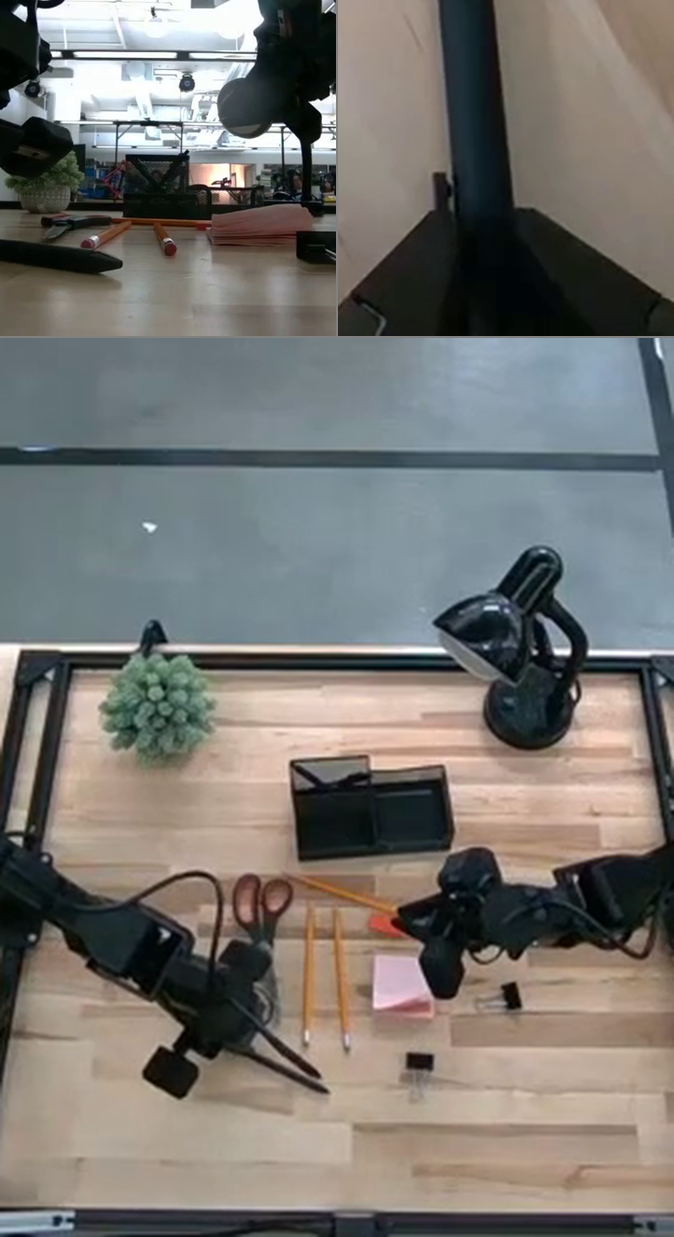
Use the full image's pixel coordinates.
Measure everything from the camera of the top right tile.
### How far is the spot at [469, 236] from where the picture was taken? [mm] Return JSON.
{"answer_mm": 110}

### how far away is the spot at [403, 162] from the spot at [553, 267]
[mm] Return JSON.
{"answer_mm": 39}

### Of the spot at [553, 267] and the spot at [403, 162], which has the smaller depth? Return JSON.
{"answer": "spot at [553, 267]"}

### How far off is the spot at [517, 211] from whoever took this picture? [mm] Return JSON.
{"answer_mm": 107}

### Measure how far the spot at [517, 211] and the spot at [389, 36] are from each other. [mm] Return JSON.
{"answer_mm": 38}

